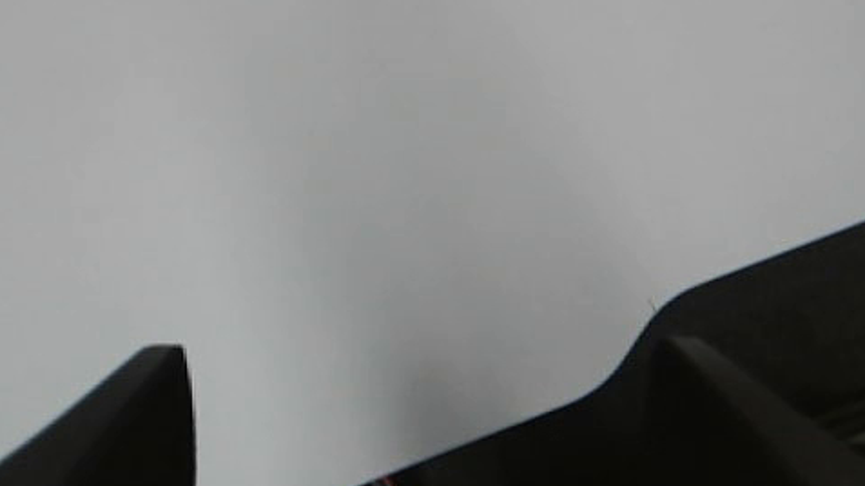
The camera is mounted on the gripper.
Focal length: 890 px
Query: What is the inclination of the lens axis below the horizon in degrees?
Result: 85 deg.
